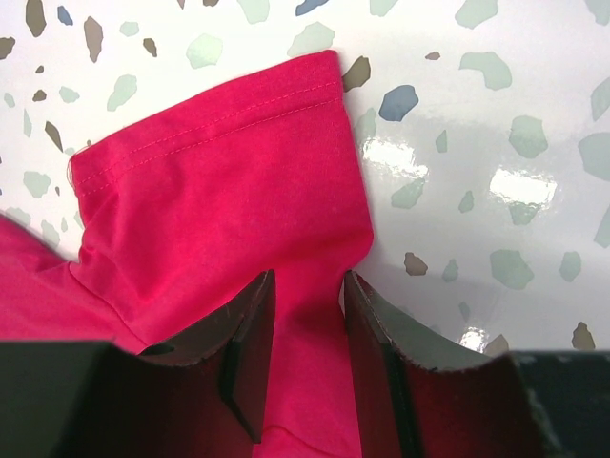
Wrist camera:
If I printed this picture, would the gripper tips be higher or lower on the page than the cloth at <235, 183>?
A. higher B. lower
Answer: B.
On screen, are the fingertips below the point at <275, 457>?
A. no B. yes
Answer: A.
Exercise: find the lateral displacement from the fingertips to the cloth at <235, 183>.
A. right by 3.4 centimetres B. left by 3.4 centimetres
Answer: B.
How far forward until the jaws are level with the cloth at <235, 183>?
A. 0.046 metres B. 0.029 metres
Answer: A.
